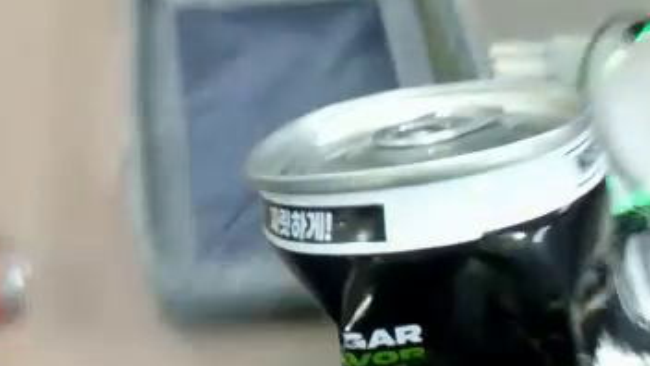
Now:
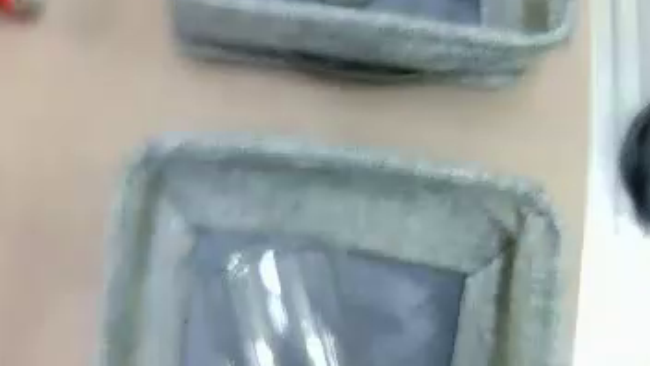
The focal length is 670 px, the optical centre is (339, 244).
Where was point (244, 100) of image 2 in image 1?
[240, 360]
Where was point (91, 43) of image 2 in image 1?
[81, 333]
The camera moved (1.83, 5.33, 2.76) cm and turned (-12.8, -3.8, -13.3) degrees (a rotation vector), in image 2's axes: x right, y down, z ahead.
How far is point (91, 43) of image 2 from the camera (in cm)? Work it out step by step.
In image 1: (81, 333)
Lens distortion: too large to triangulate
Depth by eye ~ 38.0 cm
